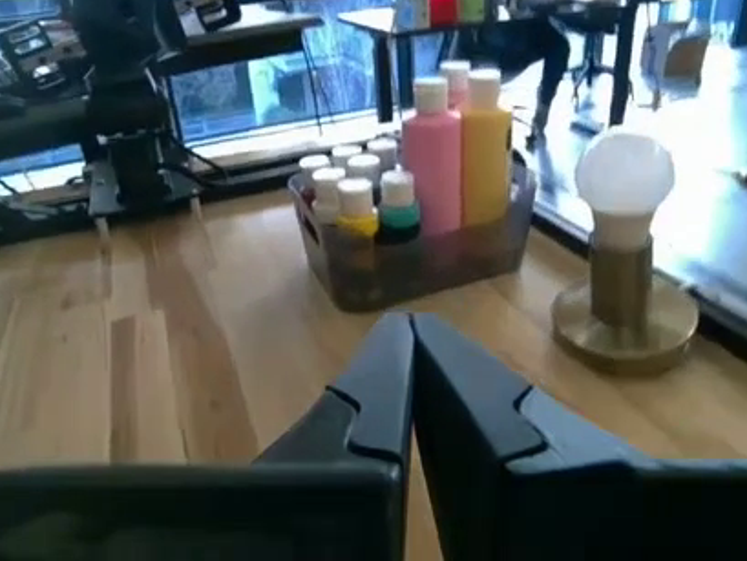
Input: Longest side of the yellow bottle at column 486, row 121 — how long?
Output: 12.7 centimeters
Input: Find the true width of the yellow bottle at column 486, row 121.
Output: 4.1 centimeters
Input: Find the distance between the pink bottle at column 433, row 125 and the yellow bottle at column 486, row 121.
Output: 4.6 centimeters
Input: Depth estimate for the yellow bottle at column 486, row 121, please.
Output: 48.2 centimeters
